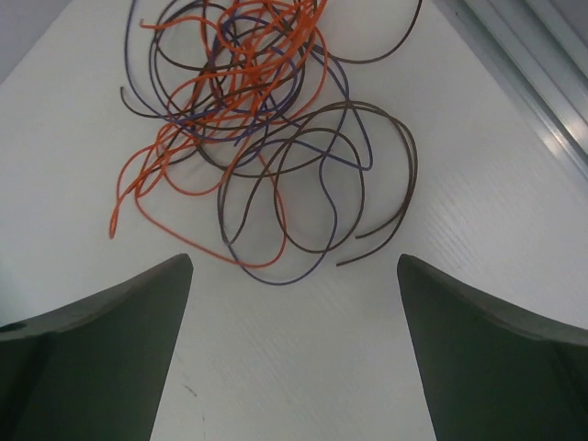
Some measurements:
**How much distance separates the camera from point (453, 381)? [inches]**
3.9 in

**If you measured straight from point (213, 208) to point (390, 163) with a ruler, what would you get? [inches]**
5.3 in

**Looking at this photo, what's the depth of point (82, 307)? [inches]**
3.5 in

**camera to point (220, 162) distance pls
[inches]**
10.4 in

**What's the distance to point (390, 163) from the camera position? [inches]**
9.7 in

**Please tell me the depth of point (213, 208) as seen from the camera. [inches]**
10.9 in

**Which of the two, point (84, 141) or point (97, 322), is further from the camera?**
point (84, 141)

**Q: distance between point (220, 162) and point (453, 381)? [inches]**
8.4 in

